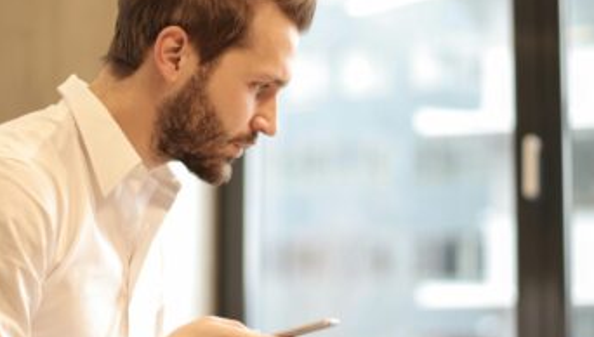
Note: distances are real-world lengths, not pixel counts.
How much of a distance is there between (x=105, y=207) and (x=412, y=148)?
70.7 inches

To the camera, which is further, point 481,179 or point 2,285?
point 481,179

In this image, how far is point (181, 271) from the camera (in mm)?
3436

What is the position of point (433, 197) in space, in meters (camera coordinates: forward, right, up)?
(3.56, 0.36, -0.08)

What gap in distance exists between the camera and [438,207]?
11.7 feet

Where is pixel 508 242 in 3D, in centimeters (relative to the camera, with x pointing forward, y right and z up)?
(348, 55, -19)

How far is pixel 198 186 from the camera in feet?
11.7

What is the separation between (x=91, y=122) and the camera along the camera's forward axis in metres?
1.90

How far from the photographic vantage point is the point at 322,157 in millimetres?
3683

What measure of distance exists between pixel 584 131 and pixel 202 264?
1064 mm

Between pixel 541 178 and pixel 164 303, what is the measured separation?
5.03 feet

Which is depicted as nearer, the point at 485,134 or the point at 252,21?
the point at 252,21

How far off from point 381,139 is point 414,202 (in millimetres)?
193

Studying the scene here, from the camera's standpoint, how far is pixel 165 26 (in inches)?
77.0

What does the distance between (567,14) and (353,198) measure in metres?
0.75

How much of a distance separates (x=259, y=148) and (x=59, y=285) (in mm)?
1986

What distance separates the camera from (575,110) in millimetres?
3491

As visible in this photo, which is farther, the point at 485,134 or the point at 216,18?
the point at 485,134

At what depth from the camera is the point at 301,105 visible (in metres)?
3.72

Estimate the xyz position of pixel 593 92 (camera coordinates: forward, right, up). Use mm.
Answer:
(3491, 768, 196)

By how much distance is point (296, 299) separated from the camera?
11.9ft

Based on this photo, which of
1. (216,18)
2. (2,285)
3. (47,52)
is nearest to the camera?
(2,285)

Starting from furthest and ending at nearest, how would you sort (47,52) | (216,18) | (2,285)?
(47,52), (216,18), (2,285)
